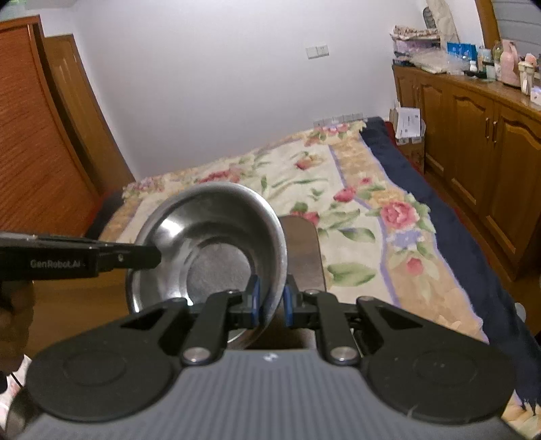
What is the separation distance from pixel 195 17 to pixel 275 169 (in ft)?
4.809

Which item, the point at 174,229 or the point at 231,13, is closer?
the point at 174,229

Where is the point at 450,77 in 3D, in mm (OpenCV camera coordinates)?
(917, -753, 888)

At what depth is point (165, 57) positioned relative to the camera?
1.518 metres

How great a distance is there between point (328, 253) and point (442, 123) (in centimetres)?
119.6

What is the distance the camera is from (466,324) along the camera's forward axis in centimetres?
33.5

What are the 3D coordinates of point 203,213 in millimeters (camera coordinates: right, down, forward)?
(-51, -7, 177)

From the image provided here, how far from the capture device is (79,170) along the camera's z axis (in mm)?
1024

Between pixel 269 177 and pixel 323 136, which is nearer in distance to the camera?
pixel 269 177

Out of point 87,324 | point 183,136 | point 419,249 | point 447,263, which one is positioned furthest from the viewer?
point 183,136

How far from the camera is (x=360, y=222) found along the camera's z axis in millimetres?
649

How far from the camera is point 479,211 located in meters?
0.959

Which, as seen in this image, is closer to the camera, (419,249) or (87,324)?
(87,324)

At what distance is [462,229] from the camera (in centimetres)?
53.3

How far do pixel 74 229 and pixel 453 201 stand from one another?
2.111 metres

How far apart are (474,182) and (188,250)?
134.8 centimetres

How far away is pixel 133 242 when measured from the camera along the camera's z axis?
2.922ft

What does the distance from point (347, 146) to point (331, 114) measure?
3.184 ft

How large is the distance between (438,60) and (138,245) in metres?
1.689

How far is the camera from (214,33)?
56.07 inches

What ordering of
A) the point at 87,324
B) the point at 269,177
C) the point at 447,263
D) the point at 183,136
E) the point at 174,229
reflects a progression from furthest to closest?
1. the point at 183,136
2. the point at 269,177
3. the point at 447,263
4. the point at 87,324
5. the point at 174,229

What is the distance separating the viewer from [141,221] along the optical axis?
1.015 metres

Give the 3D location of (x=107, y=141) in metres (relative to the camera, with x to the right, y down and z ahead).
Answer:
(-1.505, -0.736, 1.810)
